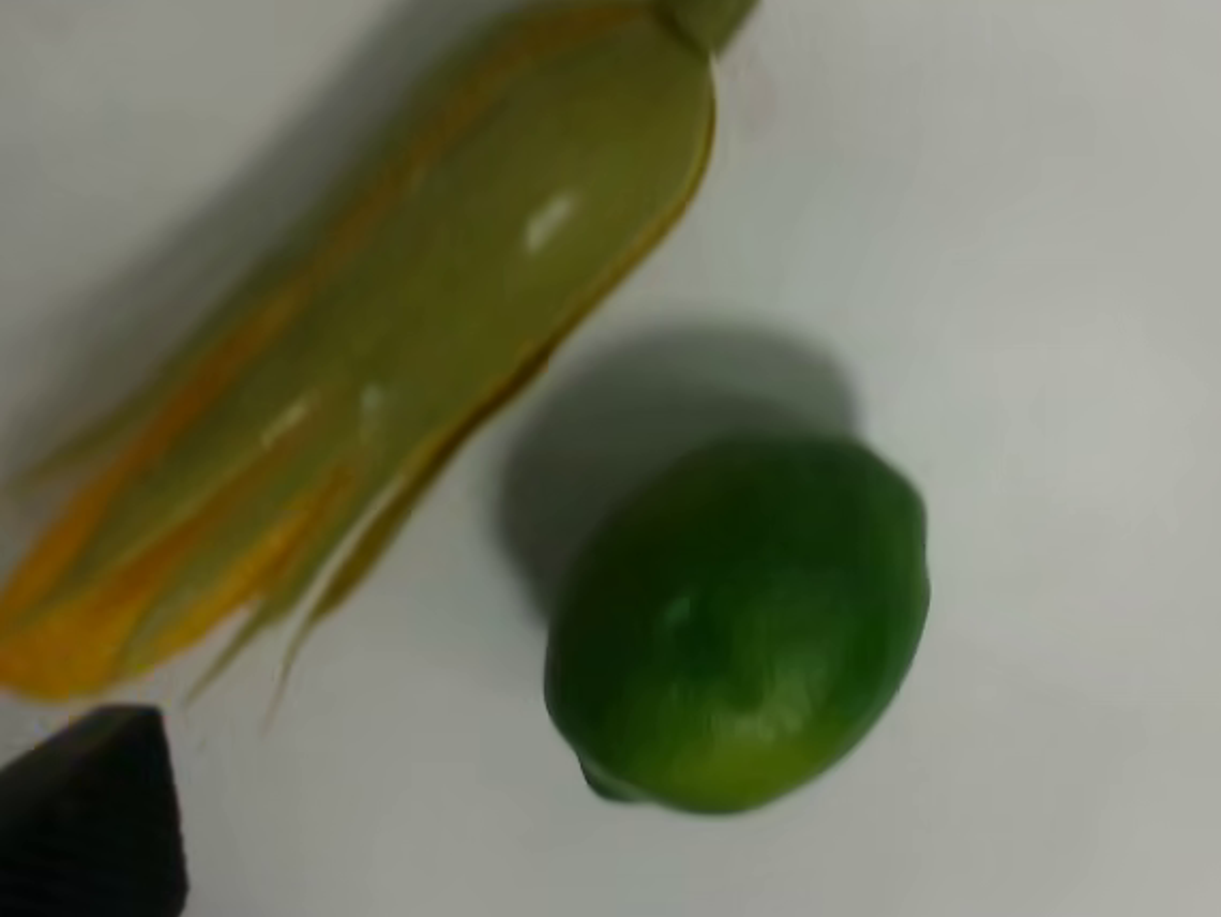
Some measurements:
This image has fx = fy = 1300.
[request] The corn is fixed in place; which horizontal direction should the lime be shifted to reach it?
[reply] Left.
[request] Please state whether the corn is down or up from the lime in the image frame.
[reply] Up.
[request] Is the lime narrow enough for fingers limited to a 2.2 inches opening?
[reply] No.
